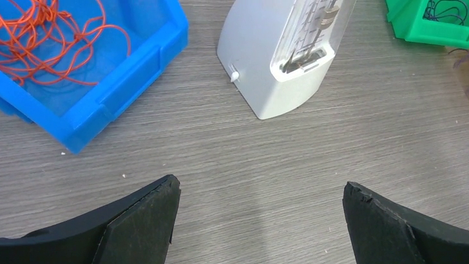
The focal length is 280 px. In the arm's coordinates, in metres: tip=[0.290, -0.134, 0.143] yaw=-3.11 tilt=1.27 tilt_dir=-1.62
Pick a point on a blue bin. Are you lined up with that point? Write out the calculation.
Blue bin: pixel (79, 104)
Where the gripper would land if lowered straight down: (227, 222)
Gap right in the image ≈ -0.126 m
Gap up in the image ≈ 0.076 m
Image right, in the arm's axes = (cos(yaw), sin(yaw)) = (cos(-3.11), sin(-3.11)) = (-1.000, -0.032)
Image up, in the arm's axes = (-sin(yaw), cos(yaw)) = (0.032, -1.000)
Move = gap right * image right + gap up * image up = -0.126 * (-1.000, -0.032) + 0.076 * (0.032, -1.000) = (0.128, -0.072) m
New position = tip + move = (0.290, -0.134) + (0.128, -0.072) = (0.418, -0.206) m
Distance to move = sqrt(0.128^2 + (-0.072)^2) = 0.147 m
Lined up (within 0.02 m)? 0.147 >= 0.02, so no
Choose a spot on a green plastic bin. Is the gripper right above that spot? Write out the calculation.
Green plastic bin: pixel (417, 30)
Where the gripper would land if lowered straight down: (227, 222)
Gap right in the image ≈ 0.240 m
Gap up in the image ≈ 0.259 m
Image right, in the arm's axes = (cos(yaw), sin(yaw)) = (cos(-3.11), sin(-3.11)) = (-1.000, -0.032)
Image up, in the arm's axes = (-sin(yaw), cos(yaw)) = (0.032, -1.000)
Move = gap right * image right + gap up * image up = 0.240 * (-1.000, -0.032) + 0.259 * (0.032, -1.000) = (-0.232, -0.267) m
New position = tip + move = (0.290, -0.134) + (-0.232, -0.267) = (0.058, -0.401) m
Distance to move = sqrt((-0.232)^2 + (-0.267)^2) = 0.354 m
Lined up (within 0.02 m)? 0.354 >= 0.02, so no
